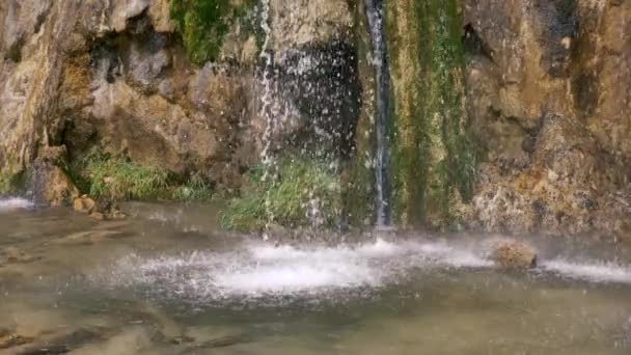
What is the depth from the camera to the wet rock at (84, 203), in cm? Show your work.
Edge pixels: (72, 205), (96, 205)
Actual size across the view ≈ 29.7 cm
Apparent size = 96 - 72 = 24 px
Focal length ≈ 850 px
Distance from the camera = focal length · actual size / apparent size = 850 · 29.7 / 24 = 1051.9 cm
